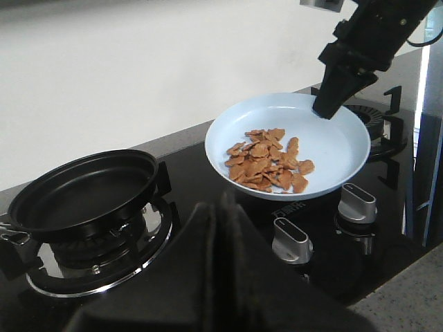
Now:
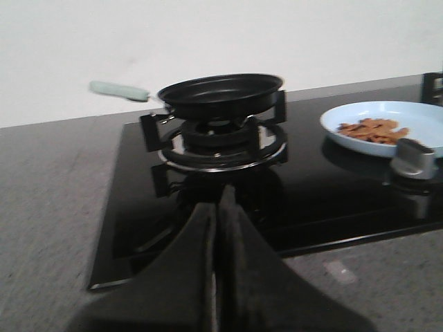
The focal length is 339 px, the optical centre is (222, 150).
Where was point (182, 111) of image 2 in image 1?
[38, 238]
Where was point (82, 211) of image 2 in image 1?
out of view
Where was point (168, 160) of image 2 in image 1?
[37, 285]
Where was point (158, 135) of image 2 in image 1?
[18, 258]
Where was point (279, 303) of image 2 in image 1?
on the gripper
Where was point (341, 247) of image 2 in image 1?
out of view
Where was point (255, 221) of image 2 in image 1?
out of view
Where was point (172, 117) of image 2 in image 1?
[30, 235]
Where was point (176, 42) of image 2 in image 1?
[34, 106]
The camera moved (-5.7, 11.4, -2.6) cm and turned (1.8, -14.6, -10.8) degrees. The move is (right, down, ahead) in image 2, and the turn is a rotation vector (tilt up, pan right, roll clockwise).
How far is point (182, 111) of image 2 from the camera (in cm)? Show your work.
Match in image 1: (38, 238)
Lens distortion: small
Corrected for the turn = (38, 238) rotated by (-1.8, 14.6, 10.8) degrees = (124, 215)
Shift in y = 215 - 111 = 104 px
Pixels from centre = 215 - 150 = 65 px
Depth = (focal length * move down - pixels from centre * move ahead) / shift = (339 * 11.4 - 65 * (-2.6)) / 104 = (3864.6 - (-169)) / 104 = 4033.6 / 104 = 38.8 cm
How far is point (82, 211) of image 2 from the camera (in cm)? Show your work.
Match in image 1: out of view, so can't triangulate
Depth by eye ~ 35.6 cm
